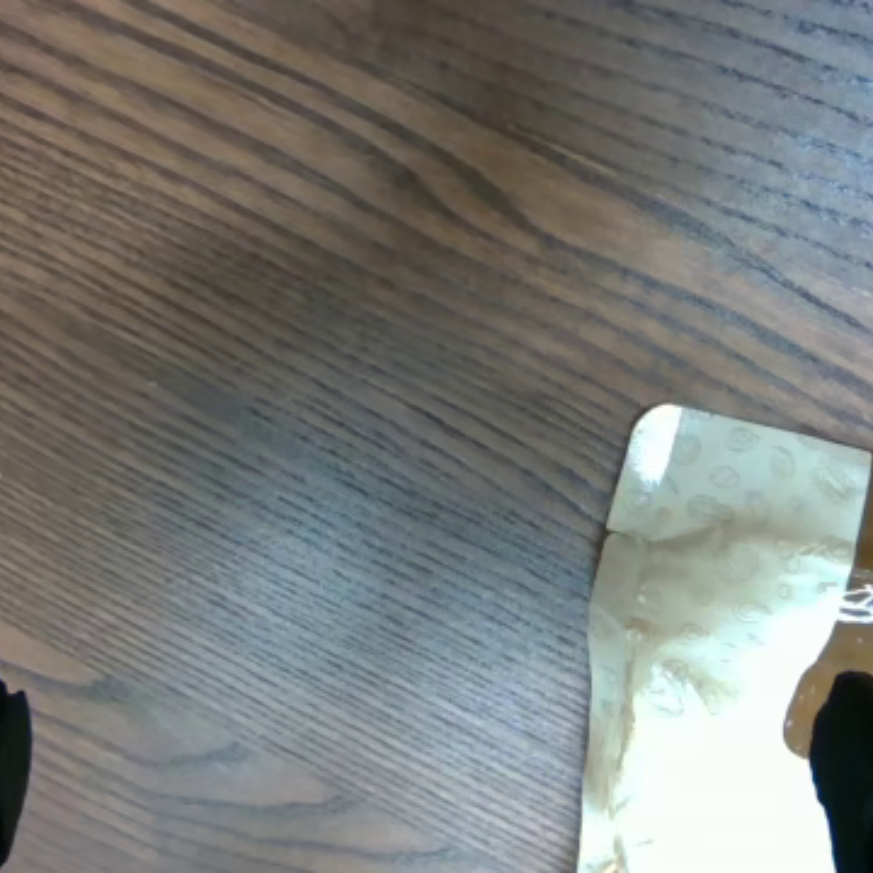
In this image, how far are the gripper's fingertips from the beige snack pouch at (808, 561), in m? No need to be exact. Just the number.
0.11
